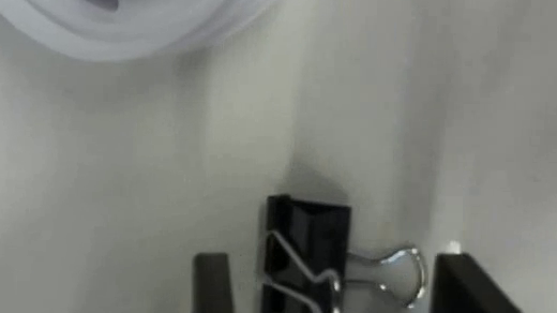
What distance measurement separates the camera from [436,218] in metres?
0.19

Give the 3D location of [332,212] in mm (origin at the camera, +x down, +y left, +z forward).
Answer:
(14, -13, 192)

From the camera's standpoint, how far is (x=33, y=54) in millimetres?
223

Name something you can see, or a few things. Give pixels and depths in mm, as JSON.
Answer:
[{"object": "black binder clip", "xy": [305, 265], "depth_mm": 193}]

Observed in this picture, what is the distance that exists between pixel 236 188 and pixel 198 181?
0.01 m

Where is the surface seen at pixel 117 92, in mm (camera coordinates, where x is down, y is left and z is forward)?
(-18, 45, 216)

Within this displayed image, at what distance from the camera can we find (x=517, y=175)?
0.604ft

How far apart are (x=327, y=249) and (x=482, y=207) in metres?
0.04

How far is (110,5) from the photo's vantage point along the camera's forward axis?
18.6 cm

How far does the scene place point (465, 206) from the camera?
189 mm

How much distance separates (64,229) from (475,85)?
0.404 feet

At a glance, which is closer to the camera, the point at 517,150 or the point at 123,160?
the point at 517,150

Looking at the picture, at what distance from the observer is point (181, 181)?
0.700 feet

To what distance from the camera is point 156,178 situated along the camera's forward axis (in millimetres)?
216

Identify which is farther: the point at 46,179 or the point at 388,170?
the point at 46,179

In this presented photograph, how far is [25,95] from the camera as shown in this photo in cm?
22.6

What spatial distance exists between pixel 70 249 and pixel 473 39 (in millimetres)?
128

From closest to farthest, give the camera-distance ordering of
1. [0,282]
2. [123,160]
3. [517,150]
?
[517,150] → [123,160] → [0,282]
